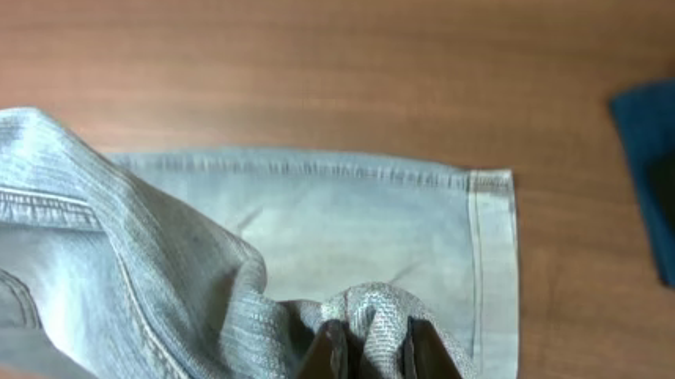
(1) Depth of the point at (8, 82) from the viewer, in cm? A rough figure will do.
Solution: 59 cm
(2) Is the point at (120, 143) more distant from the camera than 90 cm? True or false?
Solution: false
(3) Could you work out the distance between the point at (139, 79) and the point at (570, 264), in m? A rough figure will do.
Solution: 0.45 m
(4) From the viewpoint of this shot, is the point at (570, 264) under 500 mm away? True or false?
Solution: true
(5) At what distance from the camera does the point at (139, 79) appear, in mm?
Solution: 543 mm
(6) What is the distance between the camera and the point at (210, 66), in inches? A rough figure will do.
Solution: 21 in
